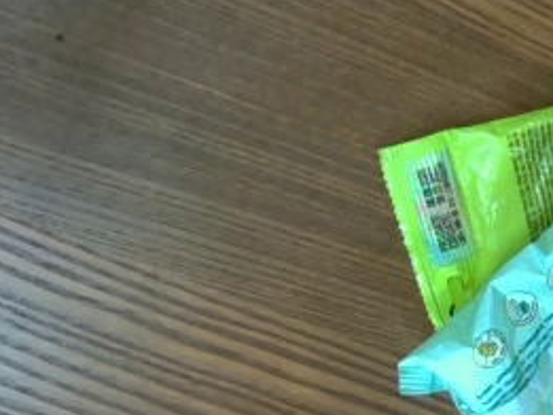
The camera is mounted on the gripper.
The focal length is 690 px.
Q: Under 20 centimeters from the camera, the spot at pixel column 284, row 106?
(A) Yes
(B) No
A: B
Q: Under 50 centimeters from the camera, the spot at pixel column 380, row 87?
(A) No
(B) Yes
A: B
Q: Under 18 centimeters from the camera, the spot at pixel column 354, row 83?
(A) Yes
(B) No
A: B
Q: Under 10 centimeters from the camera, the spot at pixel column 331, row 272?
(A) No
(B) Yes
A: A
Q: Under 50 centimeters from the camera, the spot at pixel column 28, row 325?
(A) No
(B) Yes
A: B
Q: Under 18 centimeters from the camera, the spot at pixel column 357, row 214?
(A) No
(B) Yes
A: A
